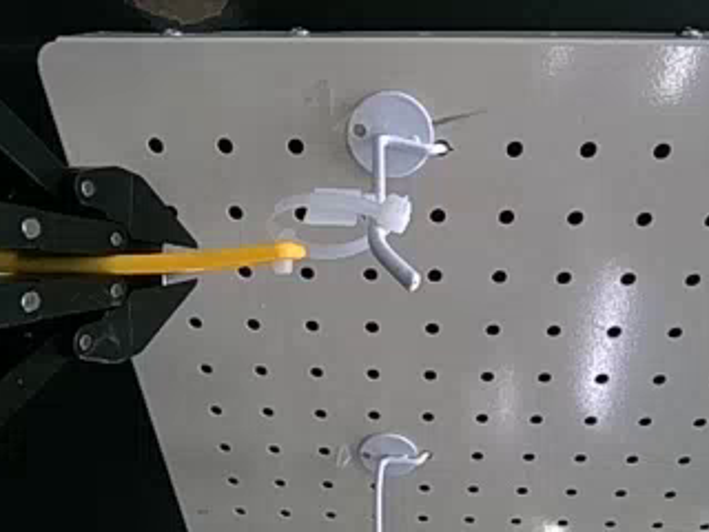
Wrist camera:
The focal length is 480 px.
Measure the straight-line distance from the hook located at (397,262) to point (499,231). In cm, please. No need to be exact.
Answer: ~11 centimetres
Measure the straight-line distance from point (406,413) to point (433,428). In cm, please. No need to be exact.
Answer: ~2 centimetres
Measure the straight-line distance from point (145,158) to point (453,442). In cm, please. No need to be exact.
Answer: ~21 centimetres
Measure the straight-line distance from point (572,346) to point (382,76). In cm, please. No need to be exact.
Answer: ~15 centimetres
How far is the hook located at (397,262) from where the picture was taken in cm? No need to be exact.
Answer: Depth: 10 centimetres.
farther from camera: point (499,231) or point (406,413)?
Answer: Farther: point (406,413)
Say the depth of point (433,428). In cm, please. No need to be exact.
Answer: I'd say 26 centimetres.
